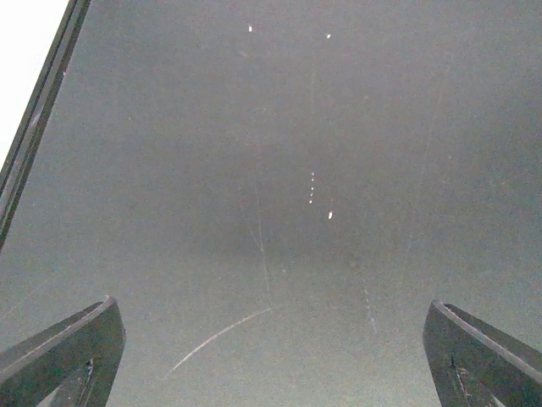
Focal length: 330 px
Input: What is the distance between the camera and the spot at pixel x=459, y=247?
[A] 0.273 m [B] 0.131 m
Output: A
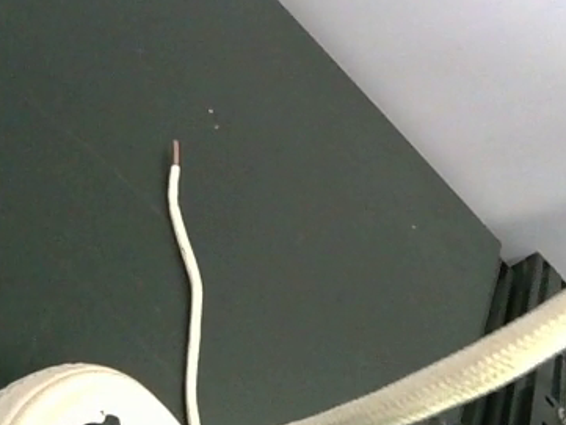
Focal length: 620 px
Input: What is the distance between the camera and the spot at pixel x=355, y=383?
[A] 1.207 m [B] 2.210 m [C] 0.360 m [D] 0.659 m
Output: C
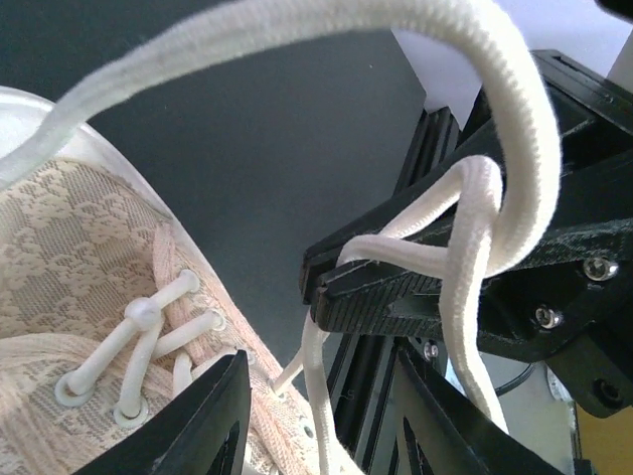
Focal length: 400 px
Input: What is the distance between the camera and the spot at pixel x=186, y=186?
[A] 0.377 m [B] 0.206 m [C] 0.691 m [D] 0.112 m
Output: B
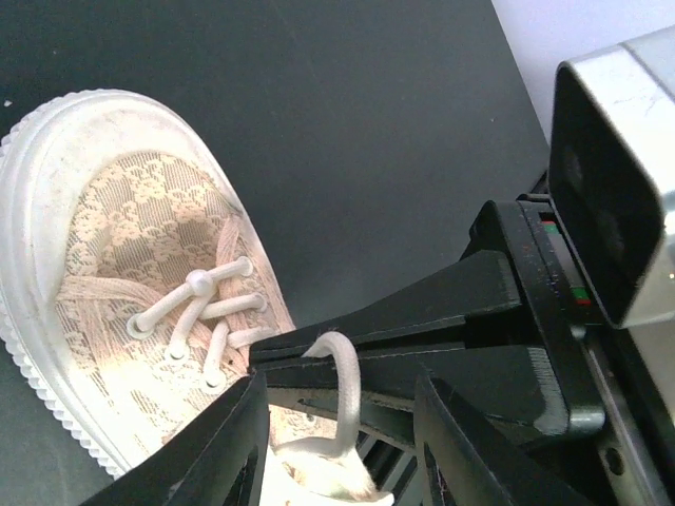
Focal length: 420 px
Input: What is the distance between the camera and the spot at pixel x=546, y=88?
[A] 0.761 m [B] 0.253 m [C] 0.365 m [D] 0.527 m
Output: D
